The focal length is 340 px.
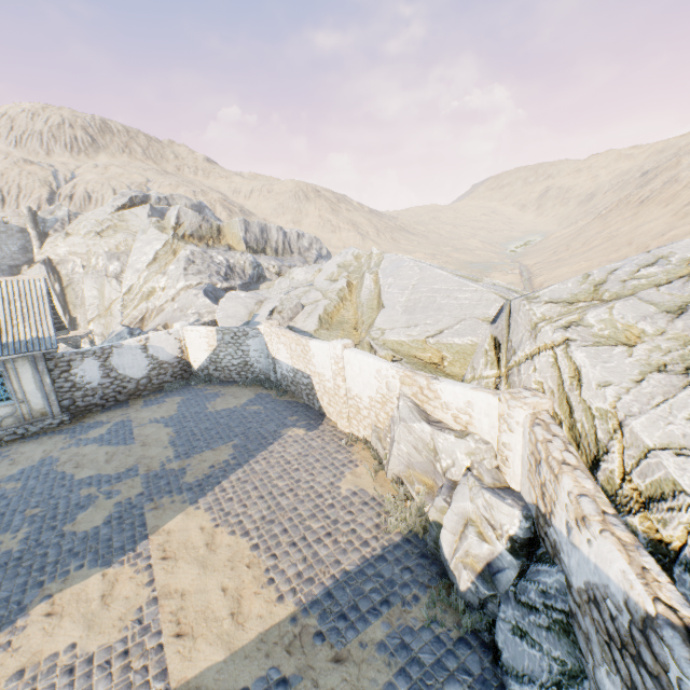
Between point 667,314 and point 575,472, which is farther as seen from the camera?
point 667,314

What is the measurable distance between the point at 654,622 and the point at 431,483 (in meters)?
5.69

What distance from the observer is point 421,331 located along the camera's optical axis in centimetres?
1294

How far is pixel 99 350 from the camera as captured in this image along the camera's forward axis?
1628 centimetres

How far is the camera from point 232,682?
5230mm

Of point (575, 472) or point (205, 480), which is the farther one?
point (205, 480)

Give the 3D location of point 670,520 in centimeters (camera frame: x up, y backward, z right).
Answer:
(-213, -420, 395)

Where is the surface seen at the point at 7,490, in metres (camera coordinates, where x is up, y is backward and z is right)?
(-4.52, -10.74, -10.52)

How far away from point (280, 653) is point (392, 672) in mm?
1794

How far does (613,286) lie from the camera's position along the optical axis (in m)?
8.25

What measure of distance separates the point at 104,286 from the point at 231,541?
37.9 m

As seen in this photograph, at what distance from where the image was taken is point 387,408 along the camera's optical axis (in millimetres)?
10086

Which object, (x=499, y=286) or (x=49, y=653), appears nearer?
(x=49, y=653)

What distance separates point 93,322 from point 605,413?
43.3 meters

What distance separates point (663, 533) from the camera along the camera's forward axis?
4.18 meters

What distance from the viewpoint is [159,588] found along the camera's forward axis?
692 cm

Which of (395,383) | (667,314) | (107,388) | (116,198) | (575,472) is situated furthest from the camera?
(116,198)

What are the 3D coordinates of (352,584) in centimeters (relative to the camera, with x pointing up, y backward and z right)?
(-459, -660, 13)

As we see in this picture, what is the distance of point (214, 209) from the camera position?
71688 mm

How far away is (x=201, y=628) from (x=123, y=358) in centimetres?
1452

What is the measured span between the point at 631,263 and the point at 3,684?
15124 millimetres

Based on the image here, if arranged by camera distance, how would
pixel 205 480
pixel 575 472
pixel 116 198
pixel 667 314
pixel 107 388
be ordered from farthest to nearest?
pixel 116 198
pixel 107 388
pixel 205 480
pixel 667 314
pixel 575 472

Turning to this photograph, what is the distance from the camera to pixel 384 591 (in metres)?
6.41
